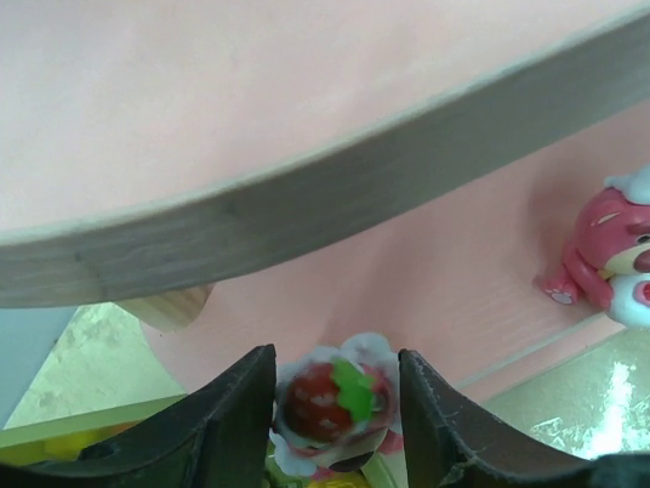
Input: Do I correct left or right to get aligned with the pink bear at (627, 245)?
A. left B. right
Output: B. right
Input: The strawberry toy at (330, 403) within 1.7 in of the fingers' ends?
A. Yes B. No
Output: A. Yes
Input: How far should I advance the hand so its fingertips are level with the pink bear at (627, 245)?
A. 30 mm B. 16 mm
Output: A. 30 mm
